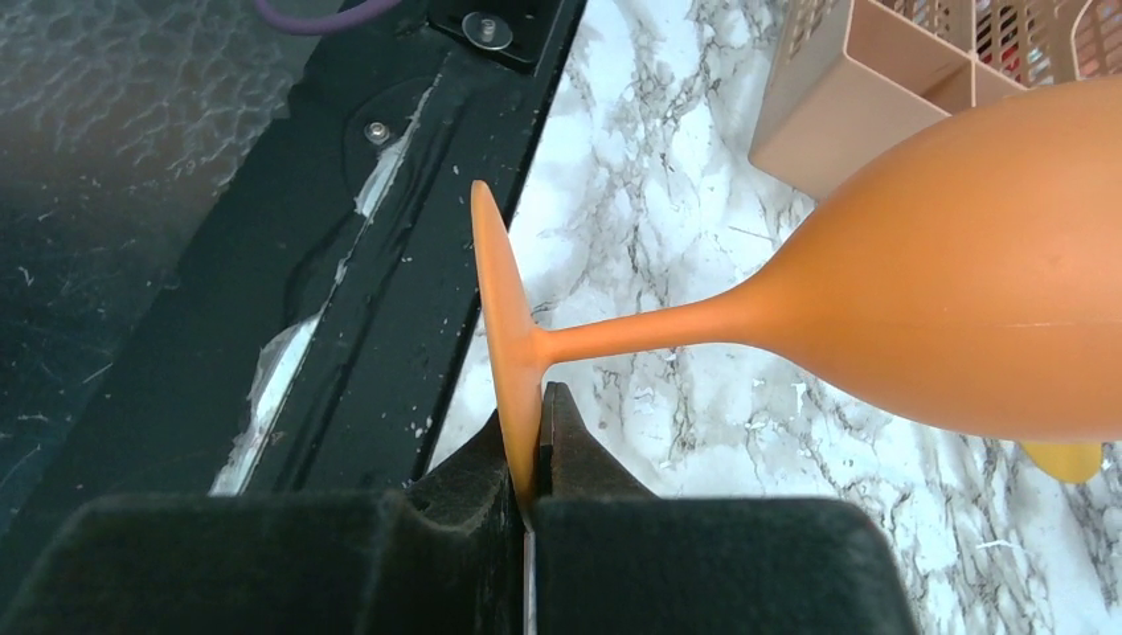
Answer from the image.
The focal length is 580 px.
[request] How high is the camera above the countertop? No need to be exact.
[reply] It's 25 cm up.
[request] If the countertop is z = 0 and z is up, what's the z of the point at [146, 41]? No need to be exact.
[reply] Its height is 0 cm.
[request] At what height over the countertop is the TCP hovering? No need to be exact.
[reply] The drop is 11 cm.
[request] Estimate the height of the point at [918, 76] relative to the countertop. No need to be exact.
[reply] Its height is 7 cm.
